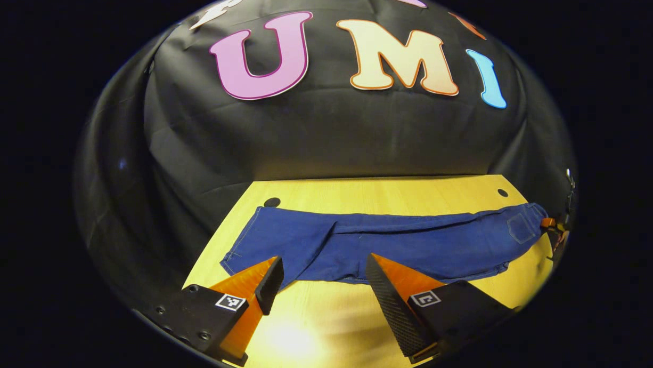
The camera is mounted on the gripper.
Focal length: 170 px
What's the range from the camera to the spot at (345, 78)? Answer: About 342 millimetres from the camera.
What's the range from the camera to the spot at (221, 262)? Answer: About 313 millimetres from the camera.
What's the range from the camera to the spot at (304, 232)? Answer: About 392 millimetres from the camera.
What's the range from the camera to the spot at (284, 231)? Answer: About 399 millimetres from the camera.
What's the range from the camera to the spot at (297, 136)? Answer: About 471 millimetres from the camera.
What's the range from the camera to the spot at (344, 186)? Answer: About 553 millimetres from the camera.
